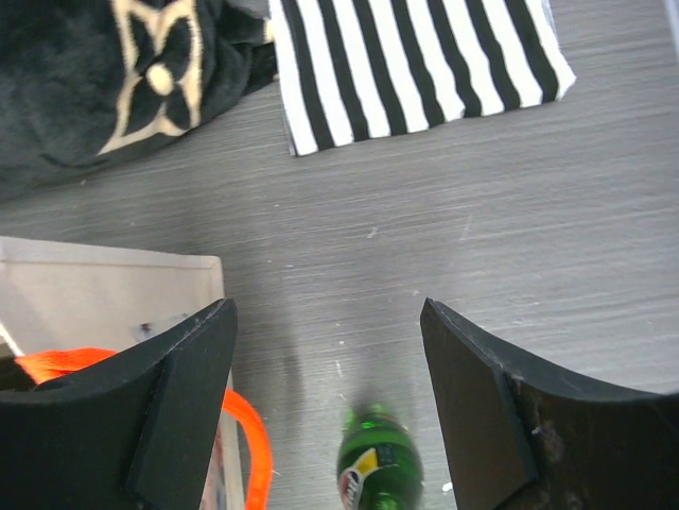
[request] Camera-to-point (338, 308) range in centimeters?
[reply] 40.9 cm.
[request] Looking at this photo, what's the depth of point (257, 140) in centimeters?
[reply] 43.7 cm.
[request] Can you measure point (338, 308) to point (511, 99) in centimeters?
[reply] 26.8 cm.
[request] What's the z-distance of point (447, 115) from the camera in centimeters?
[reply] 41.2 cm.
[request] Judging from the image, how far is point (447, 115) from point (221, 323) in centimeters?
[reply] 35.7 cm.
